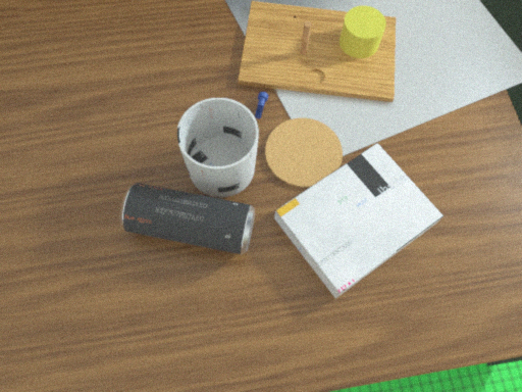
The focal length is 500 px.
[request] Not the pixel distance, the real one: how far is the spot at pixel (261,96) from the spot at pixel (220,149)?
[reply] Around 3 inches.
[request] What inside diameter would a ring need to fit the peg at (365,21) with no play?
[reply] Around 2 inches.
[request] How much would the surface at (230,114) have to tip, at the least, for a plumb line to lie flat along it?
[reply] Around 2 degrees.
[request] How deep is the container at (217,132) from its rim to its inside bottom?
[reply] Around 3 inches.
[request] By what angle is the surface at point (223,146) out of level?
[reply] Around 0 degrees.
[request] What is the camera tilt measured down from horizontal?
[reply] Around 67 degrees.
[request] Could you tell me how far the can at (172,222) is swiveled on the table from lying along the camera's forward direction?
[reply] Around 82 degrees.
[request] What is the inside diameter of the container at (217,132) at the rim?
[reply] Around 3 inches.
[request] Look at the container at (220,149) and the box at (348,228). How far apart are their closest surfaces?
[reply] Around 2 inches.
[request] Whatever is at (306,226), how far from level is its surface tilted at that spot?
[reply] Around 0 degrees.
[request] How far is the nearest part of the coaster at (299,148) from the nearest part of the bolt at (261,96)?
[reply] Around 1 inch.
